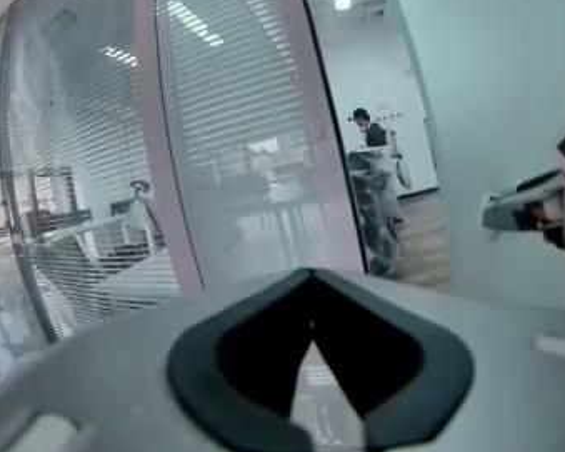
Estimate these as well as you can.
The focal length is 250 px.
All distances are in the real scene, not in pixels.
dist the spot at pixel (260, 159) to the spot at pixel (127, 15)? -> ~24 in
Checking: how far is the spot at pixel (302, 200) from my camera right now? -> ~22 in
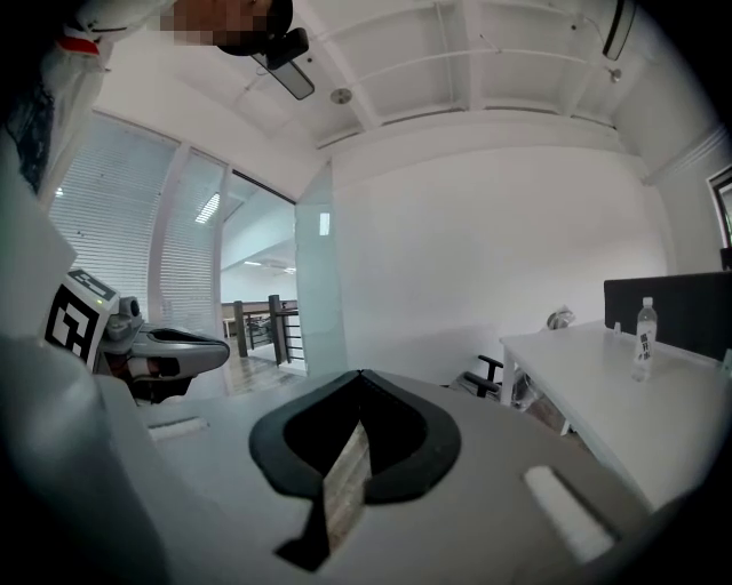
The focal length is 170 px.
dist the spot at pixel (464, 272) to the spot at pixel (493, 350)? -> ~28 in
Checking: how far is the spot at pixel (395, 209) from my camera right now? -> ~63 in
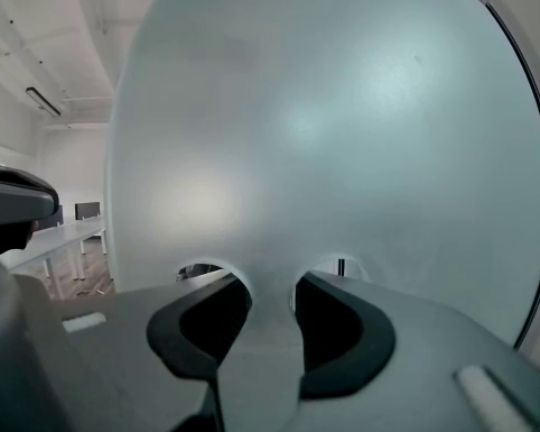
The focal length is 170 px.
dist the spot at pixel (390, 229) to the spot at pixel (412, 119)? -> ~3 in
Checking: how far is the spot at pixel (308, 143) from my camera right now? -> ~4 in
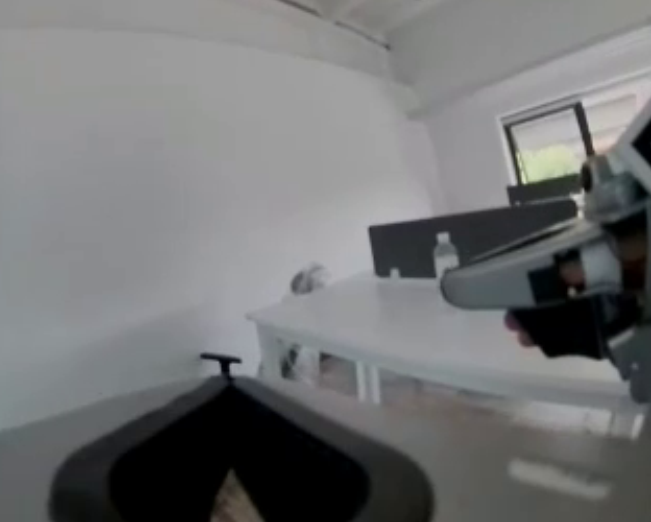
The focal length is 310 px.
dist the spot at pixel (280, 111) to the spot at pixel (243, 138)? -> ~17 in
Checking: how far is the spot at pixel (364, 370) from my camera right now? -> ~58 in
